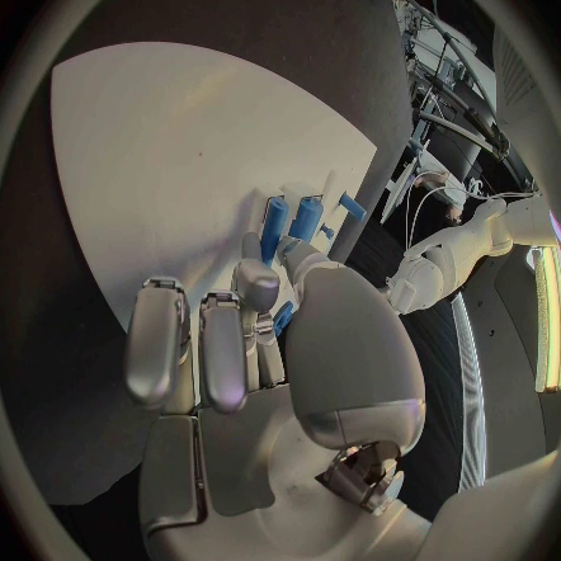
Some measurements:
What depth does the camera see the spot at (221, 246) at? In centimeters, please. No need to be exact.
12
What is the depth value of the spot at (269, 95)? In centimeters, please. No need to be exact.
8
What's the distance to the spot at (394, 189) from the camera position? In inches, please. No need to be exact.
51
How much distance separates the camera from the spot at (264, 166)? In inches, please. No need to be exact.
4
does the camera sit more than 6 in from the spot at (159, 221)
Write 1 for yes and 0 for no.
0
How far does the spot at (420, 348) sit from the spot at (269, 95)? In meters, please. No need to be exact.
1.87
